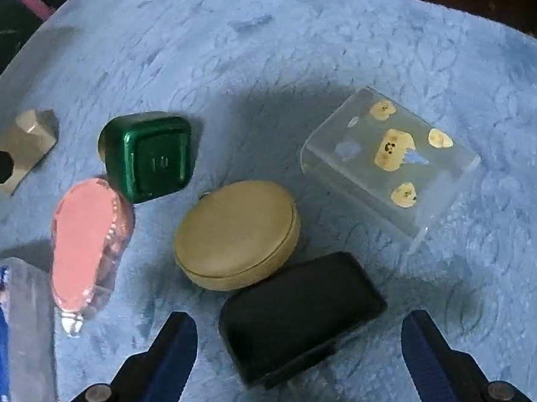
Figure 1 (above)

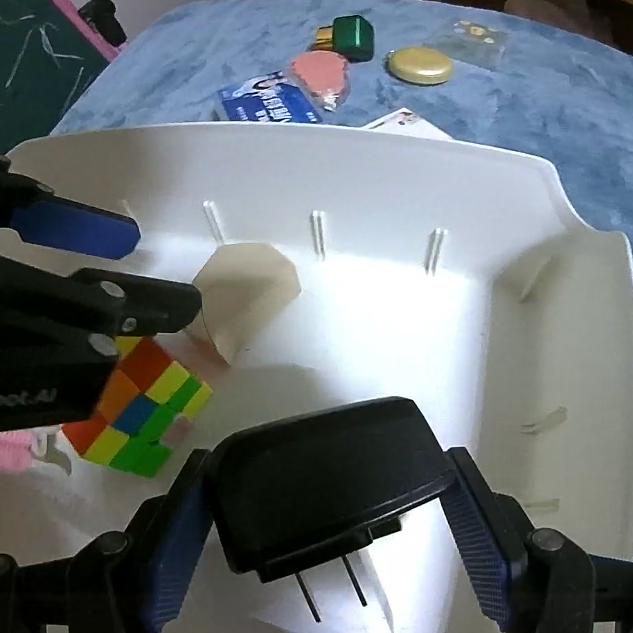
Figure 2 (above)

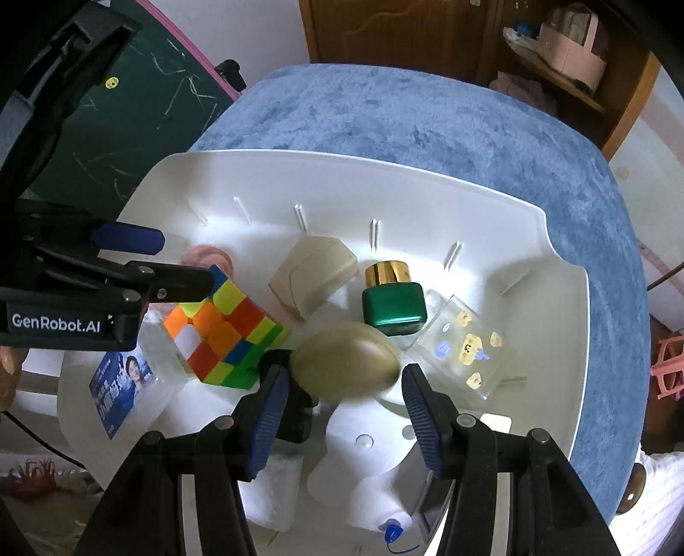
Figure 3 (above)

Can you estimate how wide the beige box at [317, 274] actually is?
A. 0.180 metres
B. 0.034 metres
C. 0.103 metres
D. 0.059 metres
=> D
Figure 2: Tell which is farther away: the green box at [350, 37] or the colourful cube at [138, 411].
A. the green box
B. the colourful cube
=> A
